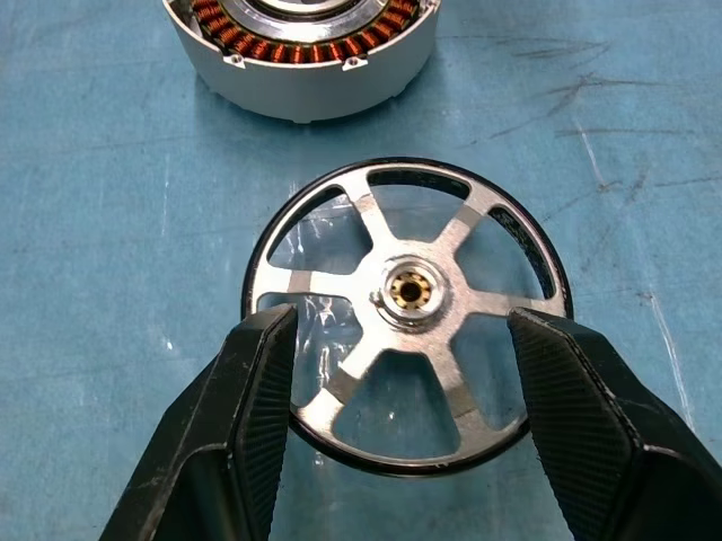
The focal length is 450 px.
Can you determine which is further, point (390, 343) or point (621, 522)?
point (390, 343)

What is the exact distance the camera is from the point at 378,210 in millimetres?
119

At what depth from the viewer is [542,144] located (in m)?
0.159

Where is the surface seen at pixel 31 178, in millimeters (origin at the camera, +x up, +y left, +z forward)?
(34, 114, 156)

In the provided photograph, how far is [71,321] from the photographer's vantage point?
0.458 ft

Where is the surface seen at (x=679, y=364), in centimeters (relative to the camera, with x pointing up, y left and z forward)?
(-2.8, -10.0, 13.7)

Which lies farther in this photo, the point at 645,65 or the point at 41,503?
the point at 645,65

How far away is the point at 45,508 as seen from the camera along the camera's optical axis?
0.409ft

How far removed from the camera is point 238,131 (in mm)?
160

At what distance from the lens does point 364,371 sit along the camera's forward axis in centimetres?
10.9

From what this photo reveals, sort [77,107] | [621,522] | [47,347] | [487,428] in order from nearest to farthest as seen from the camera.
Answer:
[621,522] → [487,428] → [47,347] → [77,107]

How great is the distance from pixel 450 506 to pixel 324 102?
124 mm

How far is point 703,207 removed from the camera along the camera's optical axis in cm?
15.4

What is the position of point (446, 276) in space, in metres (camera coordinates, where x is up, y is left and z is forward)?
(-0.001, -0.023, 0.111)

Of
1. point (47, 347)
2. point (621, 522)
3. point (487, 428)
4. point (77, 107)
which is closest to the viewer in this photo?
point (621, 522)

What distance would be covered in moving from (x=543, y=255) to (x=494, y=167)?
0.153 ft

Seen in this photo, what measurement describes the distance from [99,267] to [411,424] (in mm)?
110

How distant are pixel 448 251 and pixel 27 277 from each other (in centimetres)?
13.4

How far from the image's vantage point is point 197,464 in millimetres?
59

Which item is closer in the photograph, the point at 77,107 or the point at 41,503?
the point at 41,503

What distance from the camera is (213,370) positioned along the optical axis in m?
0.073

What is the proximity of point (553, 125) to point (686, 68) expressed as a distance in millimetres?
63

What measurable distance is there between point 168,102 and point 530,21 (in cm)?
14.5
